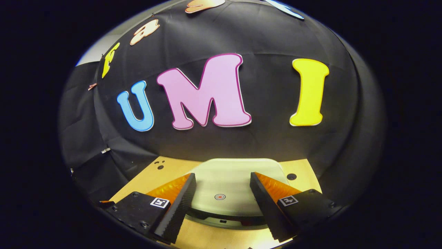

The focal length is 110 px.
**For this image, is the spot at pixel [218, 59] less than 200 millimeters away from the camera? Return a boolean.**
False

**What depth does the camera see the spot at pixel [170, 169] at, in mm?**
677 millimeters

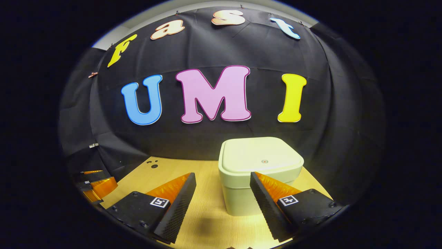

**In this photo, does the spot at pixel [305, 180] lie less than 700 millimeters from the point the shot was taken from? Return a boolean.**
True

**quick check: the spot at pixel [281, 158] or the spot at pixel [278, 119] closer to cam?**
The spot at pixel [281, 158]

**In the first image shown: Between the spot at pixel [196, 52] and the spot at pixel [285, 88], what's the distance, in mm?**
336 millimeters

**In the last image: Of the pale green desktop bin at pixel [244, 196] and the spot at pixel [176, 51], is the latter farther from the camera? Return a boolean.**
True

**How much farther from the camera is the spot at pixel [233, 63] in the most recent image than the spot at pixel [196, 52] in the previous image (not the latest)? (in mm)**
135 millimeters

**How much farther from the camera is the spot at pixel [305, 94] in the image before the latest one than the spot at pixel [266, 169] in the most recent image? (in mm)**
93 millimeters

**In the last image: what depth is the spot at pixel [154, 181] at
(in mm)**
501 millimeters

